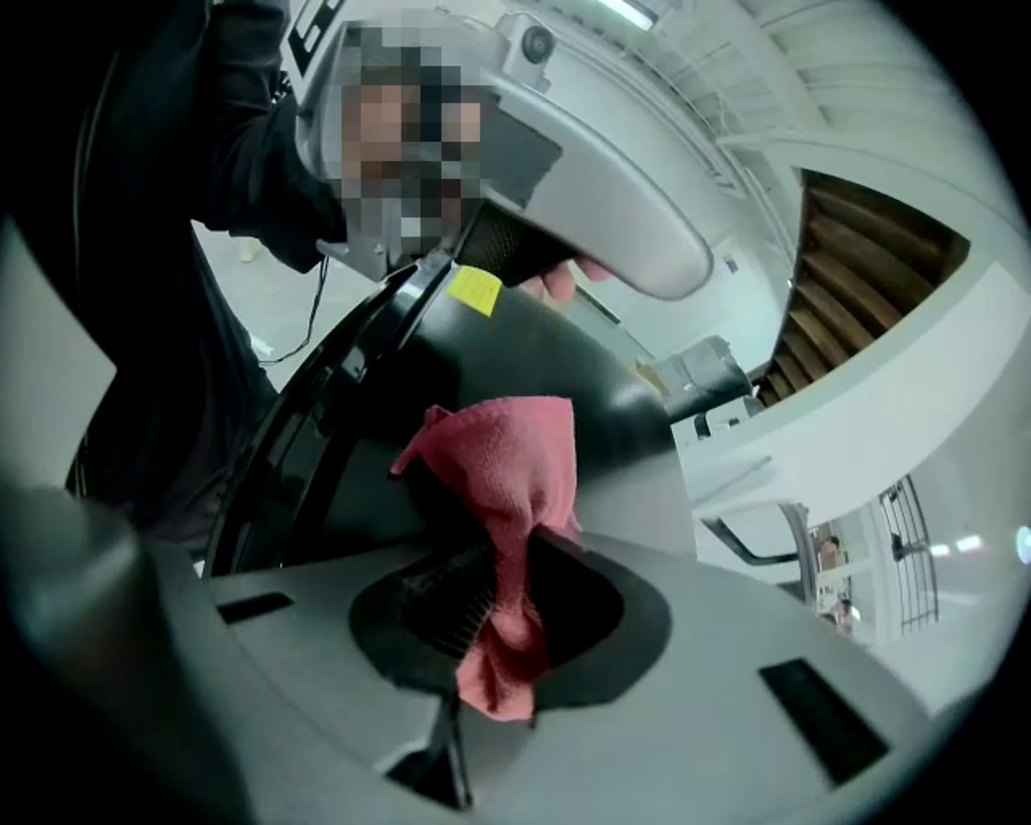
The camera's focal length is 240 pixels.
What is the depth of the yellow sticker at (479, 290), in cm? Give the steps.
True size ~ 4.4 cm
Edges: (453, 276), (495, 299)
Apparent size = sqrt((495 - 453)**2 + (299 - 276)**2) = 48 px
Distance = focal length * true size / apparent size = 240 * 4.4 / 48 = 22.0 cm
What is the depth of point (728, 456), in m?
0.784
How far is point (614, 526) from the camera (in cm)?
17.6
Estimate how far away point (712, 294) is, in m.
2.599
